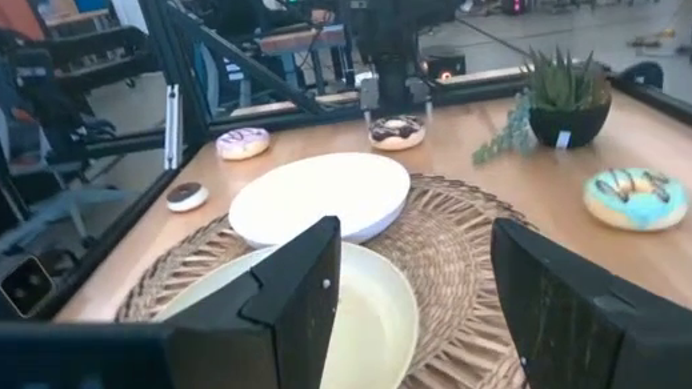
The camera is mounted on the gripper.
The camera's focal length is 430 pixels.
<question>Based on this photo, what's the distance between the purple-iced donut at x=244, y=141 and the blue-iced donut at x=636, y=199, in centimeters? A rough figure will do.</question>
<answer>About 54 centimeters.</answer>
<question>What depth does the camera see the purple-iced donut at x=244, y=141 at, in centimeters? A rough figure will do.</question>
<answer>The depth is 69 centimeters.</answer>
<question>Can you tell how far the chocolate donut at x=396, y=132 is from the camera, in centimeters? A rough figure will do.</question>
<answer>62 centimeters or so.</answer>
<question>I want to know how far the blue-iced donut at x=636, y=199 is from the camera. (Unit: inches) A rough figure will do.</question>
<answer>Its depth is about 15 inches.</answer>
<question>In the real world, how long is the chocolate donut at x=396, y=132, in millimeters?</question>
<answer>It measures roughly 81 millimeters.</answer>
